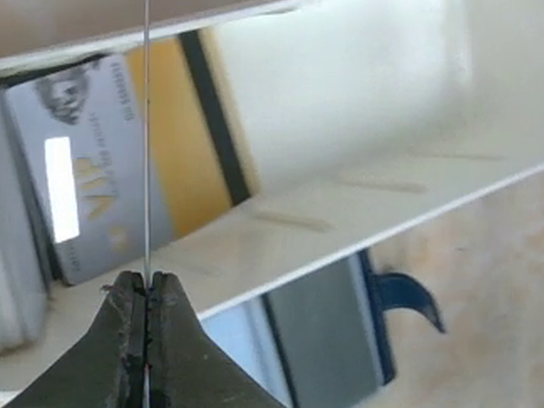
Prompt: How far away from the viewer does the white oblong tray near (x=432, y=193) sit? Reply in plain English.
Response: 33.1 centimetres, roughly.

Prompt: Between the spot at (x=79, y=260) and the spot at (x=476, y=318), which is further from where the shot was taken? Reply in plain English.
Response: The spot at (x=476, y=318) is the more distant one.

Prompt: How far is the spot at (x=476, y=318) from the white oblong tray near (x=432, y=193)? Reply in plain English.
Response: Approximately 16.6 centimetres.

Prompt: Next, the distance between the spot at (x=479, y=45) and the thin credit card near (x=149, y=131). Reply in plain English.
Response: It comes to 21.1 centimetres.

Prompt: In this picture, how far from the camera is the thin credit card near (x=149, y=131)? Reply in plain English.
Response: Maybe 30.9 centimetres.

Prompt: What's the camera's distance to the spot at (x=313, y=403)? Reply in plain English.
Response: 38.1 centimetres.

